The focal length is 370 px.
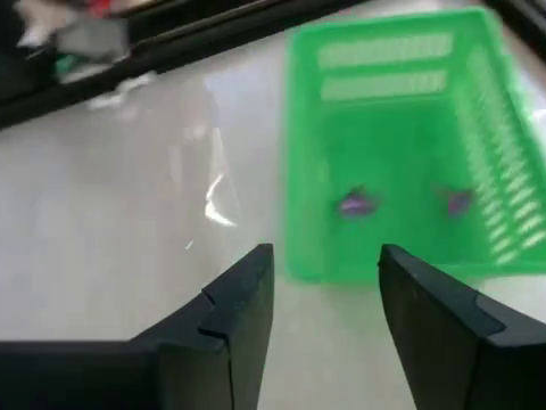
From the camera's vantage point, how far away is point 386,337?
7.08 inches

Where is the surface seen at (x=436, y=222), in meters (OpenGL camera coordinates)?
(0.091, -0.010, -0.201)

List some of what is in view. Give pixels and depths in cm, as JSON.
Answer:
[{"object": "green basket", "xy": [416, 148], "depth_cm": 22.5}]

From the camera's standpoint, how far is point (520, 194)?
0.158 metres

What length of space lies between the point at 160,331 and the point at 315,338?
0.456ft

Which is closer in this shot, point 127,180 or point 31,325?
point 31,325

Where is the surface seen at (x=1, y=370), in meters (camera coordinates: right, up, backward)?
(-0.025, -0.015, -0.036)

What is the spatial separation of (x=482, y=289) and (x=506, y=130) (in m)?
0.080

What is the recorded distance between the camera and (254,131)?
0.257 m

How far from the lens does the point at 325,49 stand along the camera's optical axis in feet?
0.705

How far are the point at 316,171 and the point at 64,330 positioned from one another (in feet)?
0.554

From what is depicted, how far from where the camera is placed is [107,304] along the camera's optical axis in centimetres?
21.9

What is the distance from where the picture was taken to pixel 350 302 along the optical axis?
0.191 meters

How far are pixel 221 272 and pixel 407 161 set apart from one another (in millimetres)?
130

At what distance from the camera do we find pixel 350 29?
0.678 ft

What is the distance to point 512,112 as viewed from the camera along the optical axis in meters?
0.165
